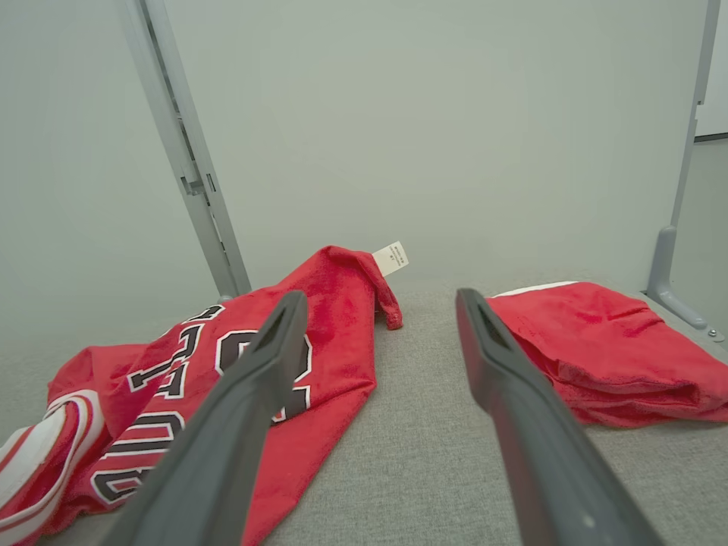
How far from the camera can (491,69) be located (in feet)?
2.241

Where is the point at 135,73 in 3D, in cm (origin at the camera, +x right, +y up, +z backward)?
(-41.4, 36.0, -66.0)

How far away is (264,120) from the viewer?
698mm

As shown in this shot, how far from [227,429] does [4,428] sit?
41.3 cm

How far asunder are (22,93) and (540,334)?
0.933m

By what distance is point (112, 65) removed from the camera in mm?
652

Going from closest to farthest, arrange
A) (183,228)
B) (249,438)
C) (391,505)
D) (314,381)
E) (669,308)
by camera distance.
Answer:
(249,438)
(391,505)
(314,381)
(183,228)
(669,308)

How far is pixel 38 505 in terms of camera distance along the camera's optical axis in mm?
210

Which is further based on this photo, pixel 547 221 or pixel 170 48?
pixel 547 221

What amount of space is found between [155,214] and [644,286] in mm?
1140

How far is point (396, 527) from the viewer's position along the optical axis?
21.1 cm

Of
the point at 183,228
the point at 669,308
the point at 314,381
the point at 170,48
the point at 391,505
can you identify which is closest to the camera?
the point at 391,505

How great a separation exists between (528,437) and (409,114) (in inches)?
28.48

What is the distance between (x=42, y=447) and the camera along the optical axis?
22.8cm

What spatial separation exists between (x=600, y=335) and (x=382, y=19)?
2.047 feet

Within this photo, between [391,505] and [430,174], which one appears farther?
[430,174]

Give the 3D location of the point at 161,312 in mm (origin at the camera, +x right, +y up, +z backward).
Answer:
(-464, -90, -853)

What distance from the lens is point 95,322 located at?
2.793 feet

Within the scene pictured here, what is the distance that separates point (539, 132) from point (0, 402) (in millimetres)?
908

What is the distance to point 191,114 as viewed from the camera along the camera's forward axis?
688 mm

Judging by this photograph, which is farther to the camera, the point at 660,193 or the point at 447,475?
the point at 660,193

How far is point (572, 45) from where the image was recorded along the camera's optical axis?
674 mm

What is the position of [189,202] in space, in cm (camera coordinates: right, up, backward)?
(-35.6, 14.5, -75.9)
